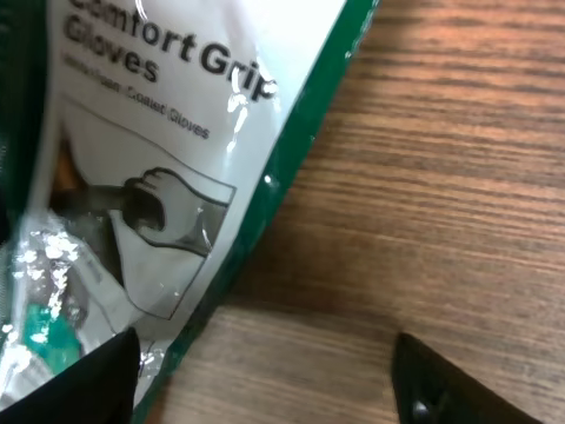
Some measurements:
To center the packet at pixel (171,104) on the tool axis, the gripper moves 0.9 inches to the left and 2.2 inches up.
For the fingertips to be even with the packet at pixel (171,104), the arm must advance 0.7 inches.
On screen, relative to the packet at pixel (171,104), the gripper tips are lower.
